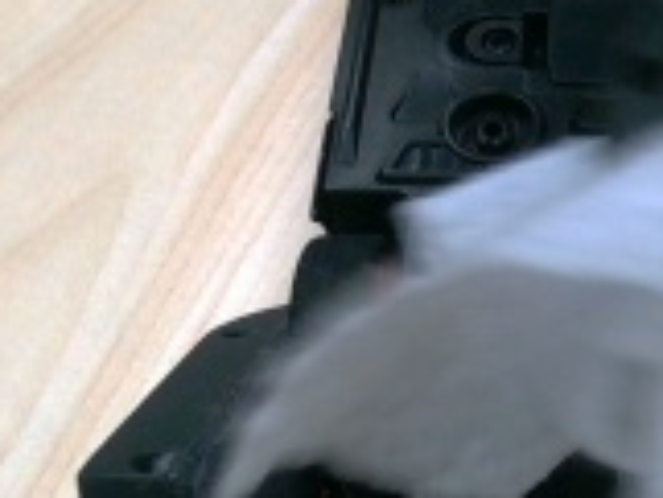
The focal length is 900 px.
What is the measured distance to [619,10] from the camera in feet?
0.30

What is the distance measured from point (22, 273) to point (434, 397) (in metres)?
0.10

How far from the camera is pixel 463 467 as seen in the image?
66 mm

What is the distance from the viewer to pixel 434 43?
96mm

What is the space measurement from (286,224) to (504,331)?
0.09 metres

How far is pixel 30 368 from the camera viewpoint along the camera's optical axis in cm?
14.1

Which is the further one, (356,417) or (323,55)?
(323,55)

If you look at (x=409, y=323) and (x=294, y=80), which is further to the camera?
(x=294, y=80)

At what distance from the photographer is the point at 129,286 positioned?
0.14 meters

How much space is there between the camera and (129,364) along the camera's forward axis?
13.7 cm

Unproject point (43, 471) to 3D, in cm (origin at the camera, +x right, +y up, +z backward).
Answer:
(-3.8, -3.0, -13.1)

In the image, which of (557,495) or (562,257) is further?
(557,495)

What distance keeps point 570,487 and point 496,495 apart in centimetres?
1.5

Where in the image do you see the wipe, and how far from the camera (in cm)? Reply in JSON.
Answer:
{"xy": [586, 368], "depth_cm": 5.8}

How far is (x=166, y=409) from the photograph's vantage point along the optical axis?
7.9 cm

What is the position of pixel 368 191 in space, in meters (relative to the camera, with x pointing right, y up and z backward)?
(0.004, 0.005, -0.087)

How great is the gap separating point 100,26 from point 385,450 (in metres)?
0.14

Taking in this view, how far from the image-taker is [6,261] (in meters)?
0.15
